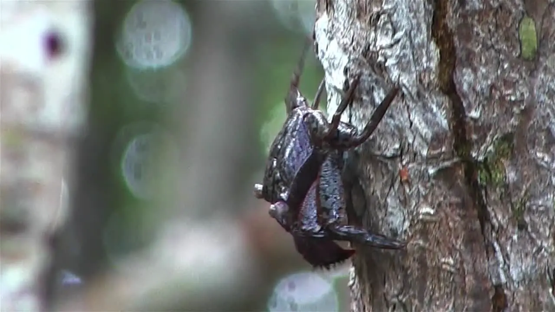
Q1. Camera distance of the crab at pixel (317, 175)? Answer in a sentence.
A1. The z-distance from the camera to the crab at pixel (317, 175) is 7.3 inches.

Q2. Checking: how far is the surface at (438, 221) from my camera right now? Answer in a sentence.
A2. The range from the camera to the surface at (438, 221) is 6.6 inches.

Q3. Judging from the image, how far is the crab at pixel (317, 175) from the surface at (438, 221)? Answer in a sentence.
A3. The actual distance between the crab at pixel (317, 175) and the surface at (438, 221) is close to 1.1 inches.

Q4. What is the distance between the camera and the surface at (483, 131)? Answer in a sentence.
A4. From the viewpoint of this photo, the surface at (483, 131) is 6.4 inches away.

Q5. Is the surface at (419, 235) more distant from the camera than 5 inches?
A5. yes

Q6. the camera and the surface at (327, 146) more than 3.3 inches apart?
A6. yes

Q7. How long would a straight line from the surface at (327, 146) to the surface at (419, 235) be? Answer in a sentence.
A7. Taking depth into account, the surface at (327, 146) and the surface at (419, 235) are 1.1 inches apart.

